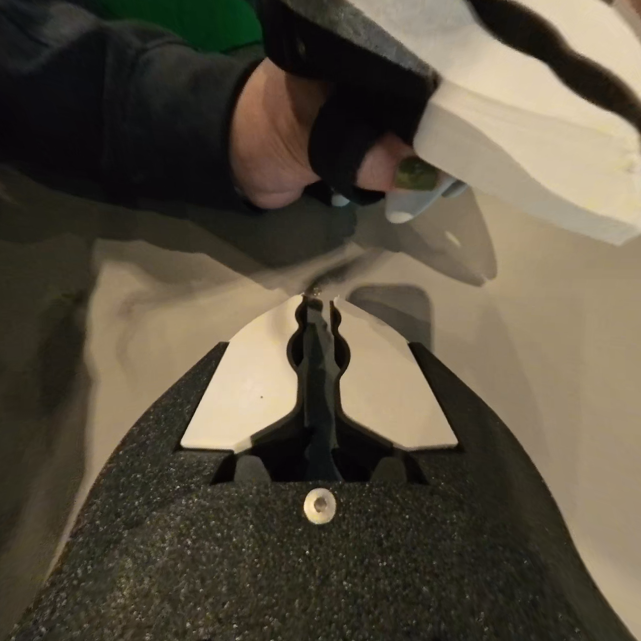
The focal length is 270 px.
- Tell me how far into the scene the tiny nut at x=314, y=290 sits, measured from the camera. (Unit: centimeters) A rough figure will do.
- 16 cm
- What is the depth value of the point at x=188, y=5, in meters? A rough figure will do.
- 0.20 m
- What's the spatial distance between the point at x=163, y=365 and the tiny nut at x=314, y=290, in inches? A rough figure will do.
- 4 in
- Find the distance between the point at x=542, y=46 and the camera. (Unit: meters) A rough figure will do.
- 0.07 m
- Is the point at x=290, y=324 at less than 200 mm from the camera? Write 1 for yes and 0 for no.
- 1
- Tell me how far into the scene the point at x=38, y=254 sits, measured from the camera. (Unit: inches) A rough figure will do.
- 7 in
